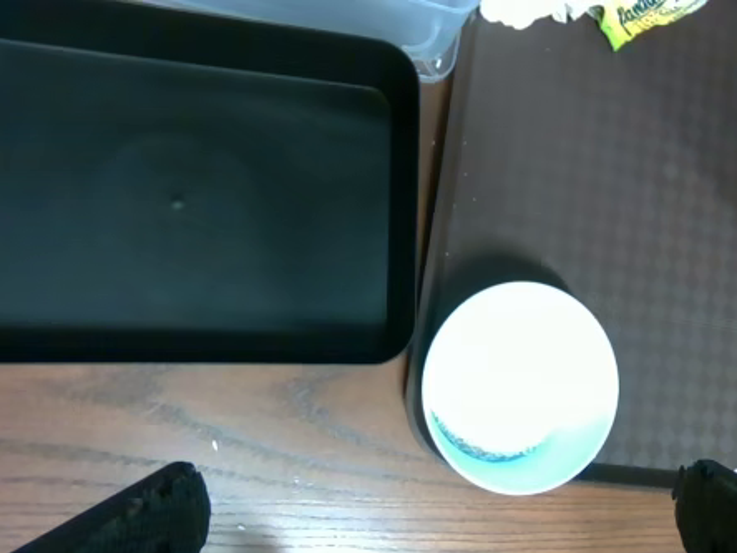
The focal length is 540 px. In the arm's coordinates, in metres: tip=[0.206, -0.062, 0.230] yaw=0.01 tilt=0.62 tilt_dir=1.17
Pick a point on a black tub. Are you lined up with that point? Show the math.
Black tub: pixel (160, 155)
Going straight down, the gripper lands at: (326, 394)
Offset right in the image ≈ -0.099 m
Offset up in the image ≈ 0.137 m
Image right, in the arm's axes = (cos(yaw), sin(yaw)) = (cos(0.01), sin(0.01)) = (1.000, 0.010)
Image up, in the arm's axes = (-sin(yaw), cos(yaw)) = (-0.010, 1.000)
Move = offset right × image right + offset up × image up = -0.099 × (1.000, 0.010) + 0.137 × (-0.010, 1.000) = (-0.100, 0.136) m
New position = tip + move = (0.206, -0.062) + (-0.100, 0.136) = (0.106, 0.074) m
Length of the move = √((-0.100)² + 0.136²) = 0.169 m
Lined up (within 0.02 m)? 0.169 ≥ 0.02, so no
